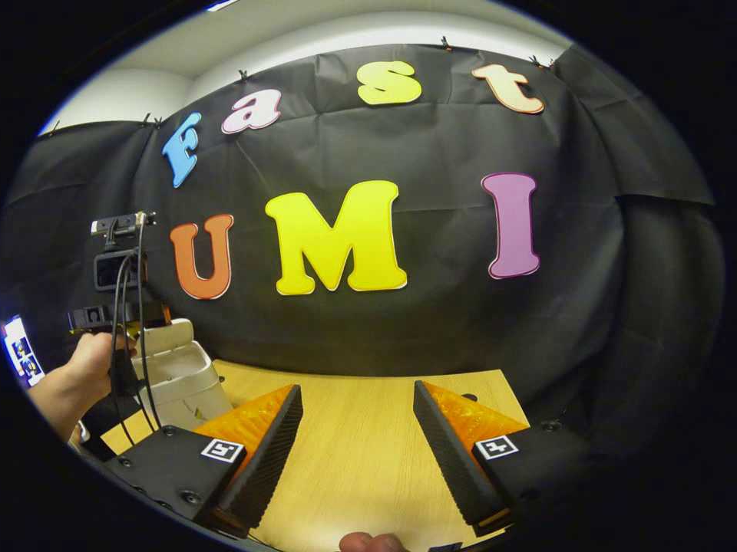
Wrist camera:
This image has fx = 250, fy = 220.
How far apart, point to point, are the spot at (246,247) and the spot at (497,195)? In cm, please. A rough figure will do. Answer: 71 cm
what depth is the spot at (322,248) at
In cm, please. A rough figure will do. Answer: 62 cm
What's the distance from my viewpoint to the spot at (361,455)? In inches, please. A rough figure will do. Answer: 16 in
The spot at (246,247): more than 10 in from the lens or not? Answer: yes
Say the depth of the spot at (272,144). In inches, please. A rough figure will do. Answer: 24 in
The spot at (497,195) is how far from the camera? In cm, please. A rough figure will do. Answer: 53 cm
